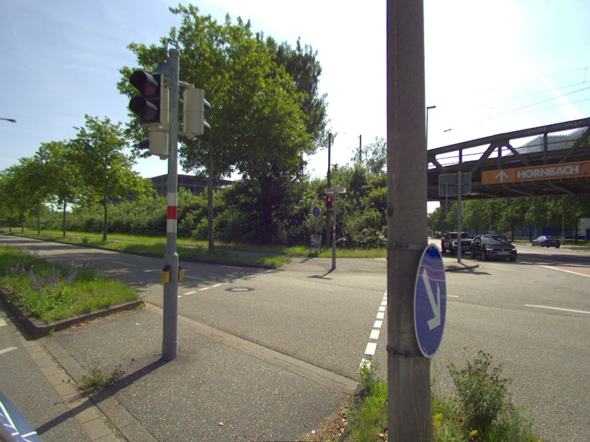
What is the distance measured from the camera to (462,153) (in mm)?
30065

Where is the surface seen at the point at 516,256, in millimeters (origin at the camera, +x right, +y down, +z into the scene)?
(12915, 1986, 21602)

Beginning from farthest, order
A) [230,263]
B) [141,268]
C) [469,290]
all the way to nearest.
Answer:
[230,263], [141,268], [469,290]

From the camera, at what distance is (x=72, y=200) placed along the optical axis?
41482 mm

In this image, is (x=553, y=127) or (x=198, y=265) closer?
(x=198, y=265)

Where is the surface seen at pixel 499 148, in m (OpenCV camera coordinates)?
(15.34, -5.28, 27.80)

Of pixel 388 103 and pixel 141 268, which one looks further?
pixel 141 268

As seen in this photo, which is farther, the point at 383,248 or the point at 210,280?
the point at 383,248

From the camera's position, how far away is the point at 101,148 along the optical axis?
32.3 m

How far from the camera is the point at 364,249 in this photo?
25.5m

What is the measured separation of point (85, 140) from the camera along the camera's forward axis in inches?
1324

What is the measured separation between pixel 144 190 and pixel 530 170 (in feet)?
106

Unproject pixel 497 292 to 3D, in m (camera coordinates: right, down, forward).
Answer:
(5.57, 1.91, 10.21)

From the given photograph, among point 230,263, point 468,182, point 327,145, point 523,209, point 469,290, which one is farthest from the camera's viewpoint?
point 523,209

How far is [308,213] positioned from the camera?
32.1m

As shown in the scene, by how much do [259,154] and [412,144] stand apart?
53.0ft

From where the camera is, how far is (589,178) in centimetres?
2360

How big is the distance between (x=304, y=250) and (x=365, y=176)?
10985mm

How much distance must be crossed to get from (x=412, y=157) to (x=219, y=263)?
52.4ft

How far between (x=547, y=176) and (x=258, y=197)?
22.0 meters

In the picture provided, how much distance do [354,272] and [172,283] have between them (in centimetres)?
769

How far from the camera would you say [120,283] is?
10261 mm

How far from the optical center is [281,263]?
16854 millimetres
